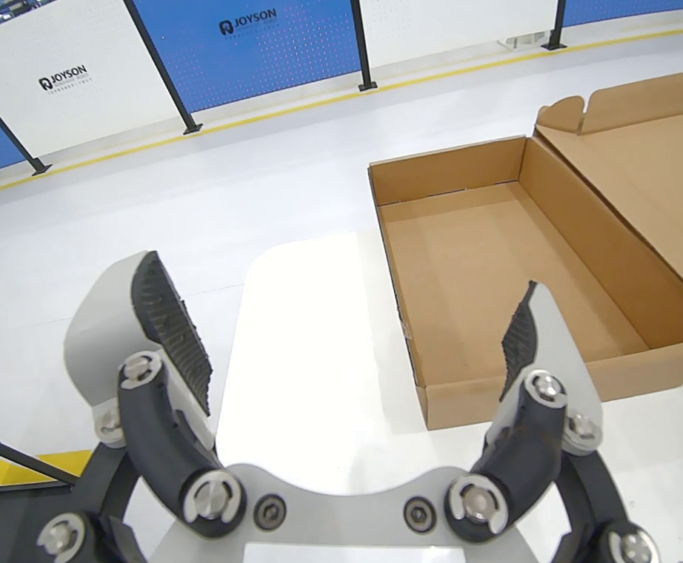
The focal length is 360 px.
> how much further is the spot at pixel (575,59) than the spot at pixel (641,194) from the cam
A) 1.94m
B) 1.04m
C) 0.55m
A) 1.94m
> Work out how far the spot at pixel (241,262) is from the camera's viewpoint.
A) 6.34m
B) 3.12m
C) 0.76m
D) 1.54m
D) 1.54m
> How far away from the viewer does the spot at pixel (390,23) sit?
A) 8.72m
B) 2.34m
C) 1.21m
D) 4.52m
B) 2.34m
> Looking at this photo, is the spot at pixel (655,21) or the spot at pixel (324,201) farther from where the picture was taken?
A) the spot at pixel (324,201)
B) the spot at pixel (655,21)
B) the spot at pixel (655,21)
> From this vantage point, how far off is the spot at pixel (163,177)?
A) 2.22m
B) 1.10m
A) 2.22m
